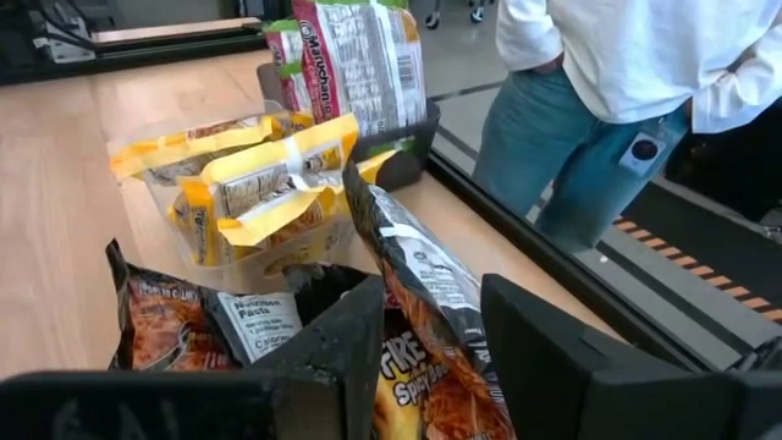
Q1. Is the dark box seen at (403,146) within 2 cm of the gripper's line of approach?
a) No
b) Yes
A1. b

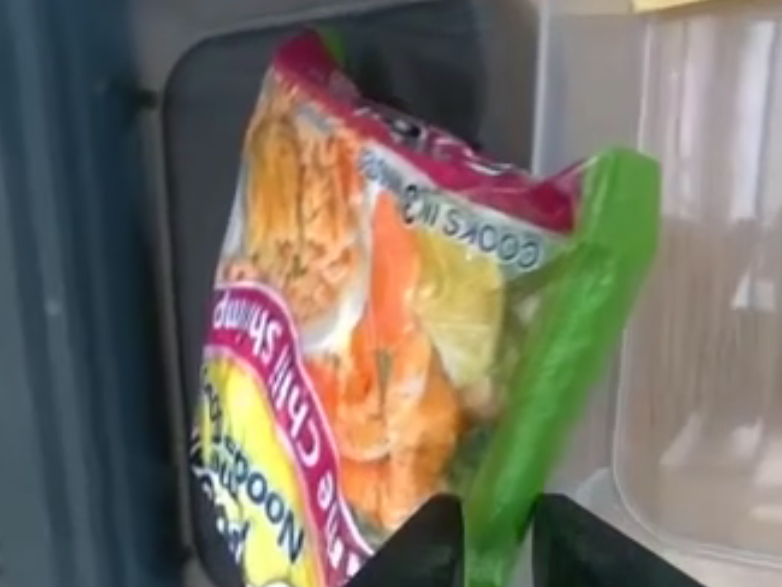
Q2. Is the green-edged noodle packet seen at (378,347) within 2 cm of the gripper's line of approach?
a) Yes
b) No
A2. b

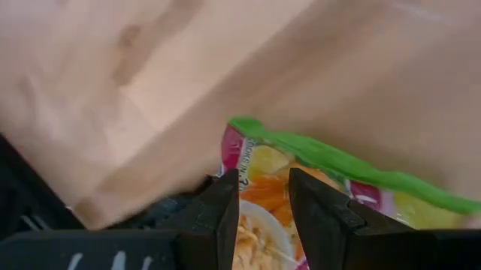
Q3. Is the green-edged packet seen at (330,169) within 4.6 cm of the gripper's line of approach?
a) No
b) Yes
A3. b

